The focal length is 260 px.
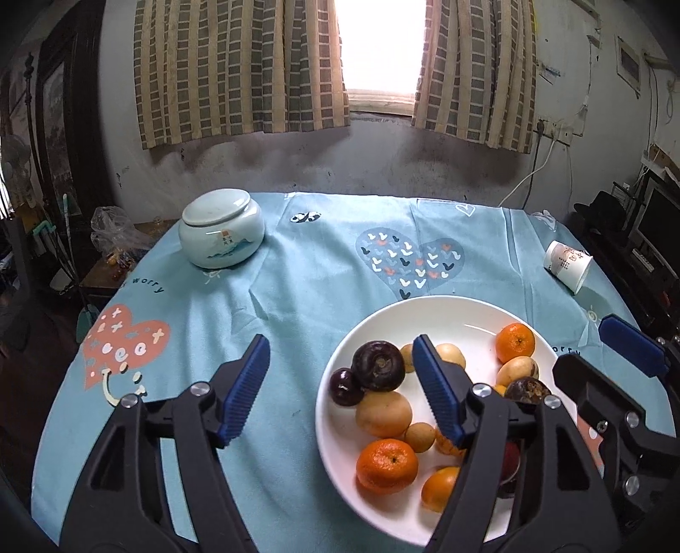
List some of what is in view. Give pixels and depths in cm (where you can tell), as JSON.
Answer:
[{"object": "lidded ceramic jar", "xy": [220, 234], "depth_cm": 32.1}, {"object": "plastic bag", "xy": [113, 230]}, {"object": "yellow fruit", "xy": [383, 413], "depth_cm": 17.5}, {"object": "paper cup", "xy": [568, 266]}, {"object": "white plate", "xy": [468, 323], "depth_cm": 26.5}, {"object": "dark purple fruit", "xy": [377, 366], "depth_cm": 19.0}]

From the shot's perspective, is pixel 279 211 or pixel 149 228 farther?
pixel 149 228

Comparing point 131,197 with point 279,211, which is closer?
point 279,211

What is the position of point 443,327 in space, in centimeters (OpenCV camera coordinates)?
(11.4, 6.4, 26.7)

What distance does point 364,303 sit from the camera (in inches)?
12.18

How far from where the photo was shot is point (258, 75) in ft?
2.085

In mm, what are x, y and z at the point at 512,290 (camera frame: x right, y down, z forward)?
(247, 30, 314)

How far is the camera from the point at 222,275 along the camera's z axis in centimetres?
34.3

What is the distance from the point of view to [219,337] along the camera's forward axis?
0.262 meters

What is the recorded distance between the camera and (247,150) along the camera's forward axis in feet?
2.953

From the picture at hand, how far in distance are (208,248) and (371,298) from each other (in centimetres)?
22.8

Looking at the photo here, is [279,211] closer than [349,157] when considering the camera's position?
Yes

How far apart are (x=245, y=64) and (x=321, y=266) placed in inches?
29.24

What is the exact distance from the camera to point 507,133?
649 millimetres

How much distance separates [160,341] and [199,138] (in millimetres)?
882

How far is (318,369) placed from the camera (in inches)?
9.27

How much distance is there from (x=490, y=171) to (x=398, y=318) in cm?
92.2

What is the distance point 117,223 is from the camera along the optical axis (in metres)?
0.684
